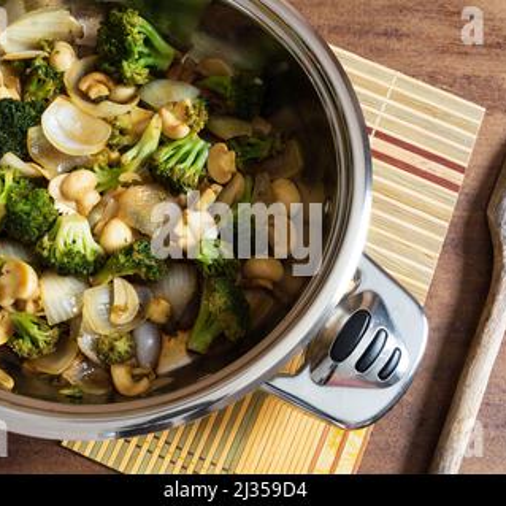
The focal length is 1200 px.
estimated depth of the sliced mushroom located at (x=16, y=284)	60.7 cm
